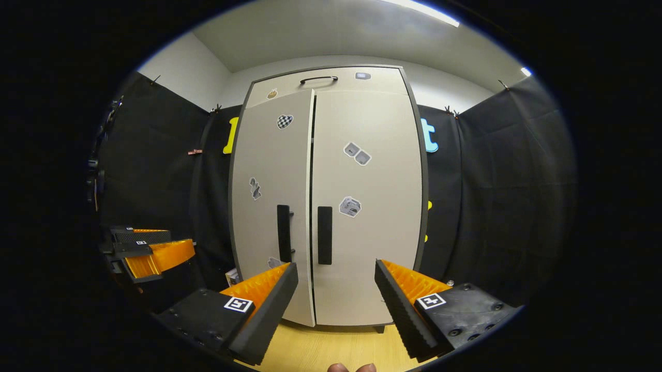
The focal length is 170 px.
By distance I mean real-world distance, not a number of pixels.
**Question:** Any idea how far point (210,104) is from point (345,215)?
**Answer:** 53.5 in

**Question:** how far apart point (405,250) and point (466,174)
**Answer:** 37.9 in

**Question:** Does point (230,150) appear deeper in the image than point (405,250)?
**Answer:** Yes

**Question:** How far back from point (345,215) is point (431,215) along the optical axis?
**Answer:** 22.3 in

